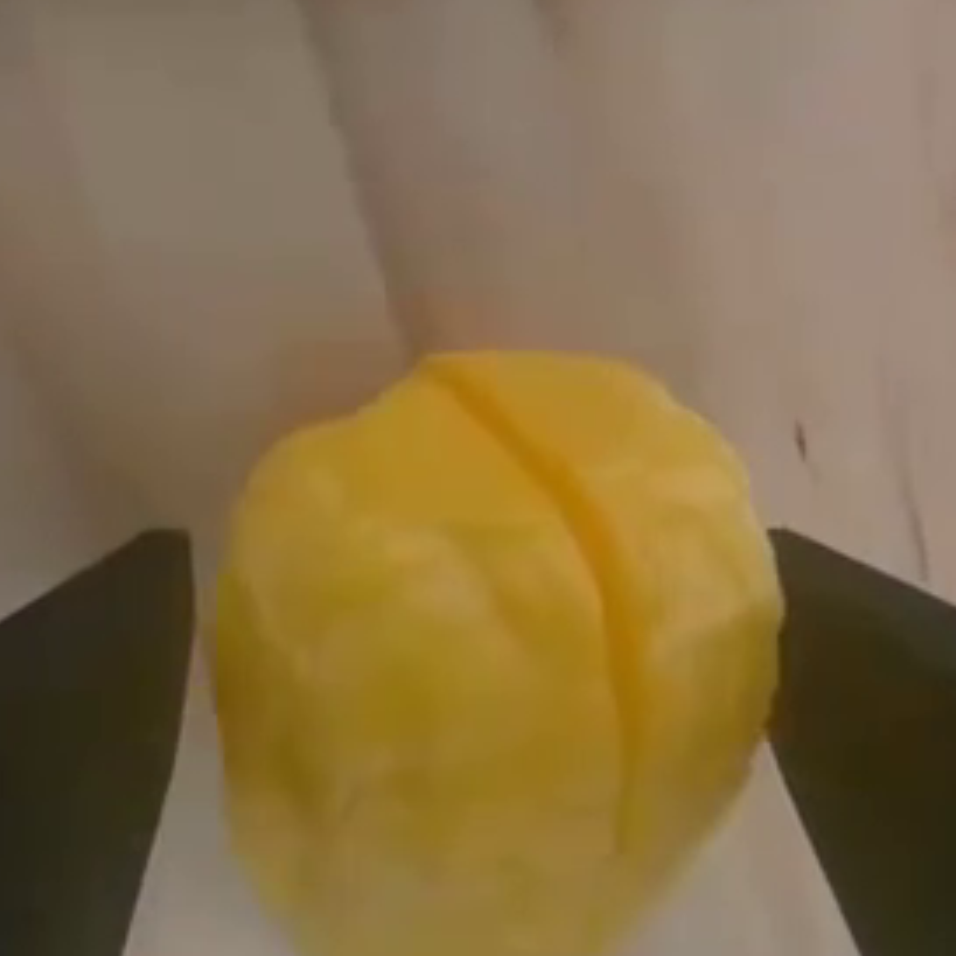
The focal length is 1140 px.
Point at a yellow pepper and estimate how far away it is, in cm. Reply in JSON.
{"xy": [499, 604], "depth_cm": 8.4}
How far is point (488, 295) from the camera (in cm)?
11.6
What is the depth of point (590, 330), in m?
0.120
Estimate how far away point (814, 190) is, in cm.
12.1
